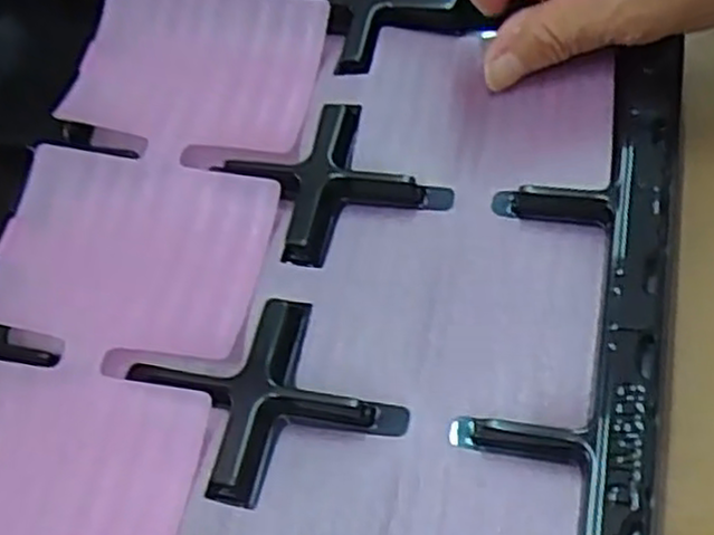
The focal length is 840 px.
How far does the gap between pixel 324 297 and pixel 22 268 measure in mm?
102

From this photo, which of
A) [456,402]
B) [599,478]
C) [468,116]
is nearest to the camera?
[599,478]

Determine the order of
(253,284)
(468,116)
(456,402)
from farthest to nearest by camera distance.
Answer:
(468,116) → (253,284) → (456,402)

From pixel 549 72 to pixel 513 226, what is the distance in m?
0.07

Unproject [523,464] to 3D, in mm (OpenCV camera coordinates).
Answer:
(48, 57, 240)

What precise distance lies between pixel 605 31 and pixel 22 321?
217mm

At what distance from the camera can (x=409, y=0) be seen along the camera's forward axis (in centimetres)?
33.1

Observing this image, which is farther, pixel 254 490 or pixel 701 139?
pixel 701 139

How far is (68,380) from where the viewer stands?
26.2 centimetres

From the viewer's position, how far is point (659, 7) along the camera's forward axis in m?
0.28

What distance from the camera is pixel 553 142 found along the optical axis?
296 millimetres

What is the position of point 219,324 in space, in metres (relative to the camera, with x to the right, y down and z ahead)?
(-0.045, 0.019, 0.273)

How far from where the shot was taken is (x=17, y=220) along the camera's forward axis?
0.30 metres

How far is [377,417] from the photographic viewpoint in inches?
10.07

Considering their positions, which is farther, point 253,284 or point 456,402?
point 253,284

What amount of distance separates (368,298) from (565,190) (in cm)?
7.5

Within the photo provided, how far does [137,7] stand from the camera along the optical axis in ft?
1.10

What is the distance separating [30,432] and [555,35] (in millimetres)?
217

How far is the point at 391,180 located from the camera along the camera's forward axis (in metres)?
0.29

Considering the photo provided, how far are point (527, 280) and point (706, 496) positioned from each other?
8.8cm

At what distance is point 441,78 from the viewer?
1.048 ft

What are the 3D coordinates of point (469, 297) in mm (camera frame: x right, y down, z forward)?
(36, 10, 269)
